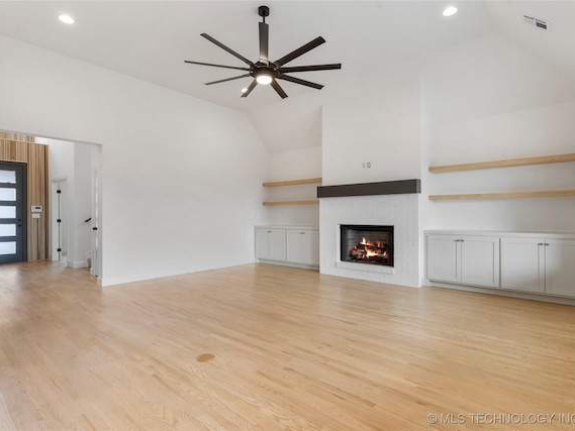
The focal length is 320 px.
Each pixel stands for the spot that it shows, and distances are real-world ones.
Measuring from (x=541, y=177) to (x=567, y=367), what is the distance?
3.17m

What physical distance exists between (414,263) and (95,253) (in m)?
5.95

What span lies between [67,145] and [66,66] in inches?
143

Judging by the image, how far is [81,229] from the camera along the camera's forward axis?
293 inches

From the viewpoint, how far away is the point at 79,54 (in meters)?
4.75

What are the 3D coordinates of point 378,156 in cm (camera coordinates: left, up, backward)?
(-157, 101, -551)

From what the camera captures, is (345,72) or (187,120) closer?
(345,72)

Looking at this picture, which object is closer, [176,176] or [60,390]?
[60,390]

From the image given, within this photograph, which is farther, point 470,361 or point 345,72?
point 345,72

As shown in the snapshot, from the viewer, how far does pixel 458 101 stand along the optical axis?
5.01m

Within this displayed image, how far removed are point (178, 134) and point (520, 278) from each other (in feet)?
20.0

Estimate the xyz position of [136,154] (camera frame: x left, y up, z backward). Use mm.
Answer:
(2660, 1071, -5649)

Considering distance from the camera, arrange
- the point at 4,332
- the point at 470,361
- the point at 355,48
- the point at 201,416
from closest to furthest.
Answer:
the point at 201,416, the point at 470,361, the point at 4,332, the point at 355,48

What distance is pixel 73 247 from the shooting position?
7.29 metres

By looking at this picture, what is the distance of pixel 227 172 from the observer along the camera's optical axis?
7.16 m

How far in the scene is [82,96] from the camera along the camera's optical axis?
16.4 ft

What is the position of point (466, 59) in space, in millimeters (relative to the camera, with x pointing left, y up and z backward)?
(-2535, 2220, -4512)

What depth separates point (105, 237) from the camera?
17.2 feet

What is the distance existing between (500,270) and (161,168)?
5.77 metres

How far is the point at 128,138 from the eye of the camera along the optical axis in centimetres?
554

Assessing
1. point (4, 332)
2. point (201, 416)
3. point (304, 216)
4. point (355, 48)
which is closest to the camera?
point (201, 416)

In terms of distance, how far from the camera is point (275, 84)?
150 inches

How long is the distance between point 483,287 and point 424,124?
2.64m
